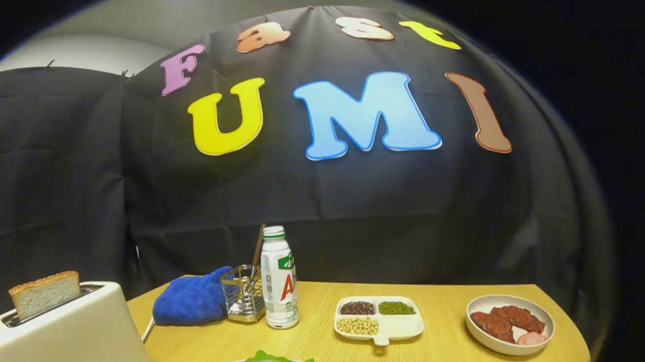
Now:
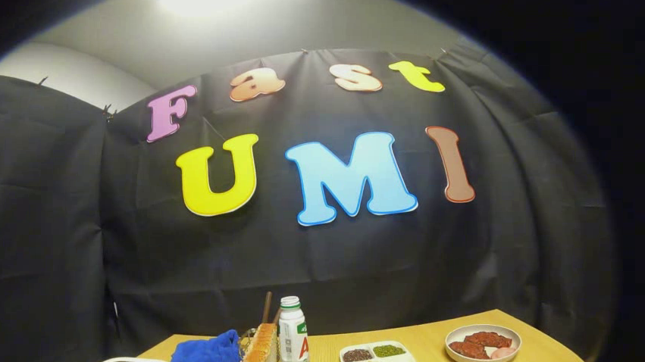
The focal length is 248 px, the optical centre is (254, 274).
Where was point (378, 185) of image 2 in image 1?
[394, 120]
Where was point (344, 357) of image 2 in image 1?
[341, 309]
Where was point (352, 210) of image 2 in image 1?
[365, 145]
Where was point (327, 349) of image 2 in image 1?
[328, 298]
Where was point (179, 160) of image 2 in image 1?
[190, 108]
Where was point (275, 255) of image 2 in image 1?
[283, 193]
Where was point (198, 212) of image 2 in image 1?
[207, 152]
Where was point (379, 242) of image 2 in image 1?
[396, 180]
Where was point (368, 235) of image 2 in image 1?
[384, 172]
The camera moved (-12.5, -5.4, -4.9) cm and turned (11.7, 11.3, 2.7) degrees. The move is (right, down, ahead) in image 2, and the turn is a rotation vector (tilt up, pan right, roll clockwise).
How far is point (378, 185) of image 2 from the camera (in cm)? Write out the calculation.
In image 1: (394, 120)
Lens distortion: too large to triangulate
Depth by eye ≈ 60.0 cm
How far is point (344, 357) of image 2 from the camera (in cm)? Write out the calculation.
In image 1: (341, 309)
Lens distortion: too large to triangulate
Depth by eye ≈ 52.0 cm
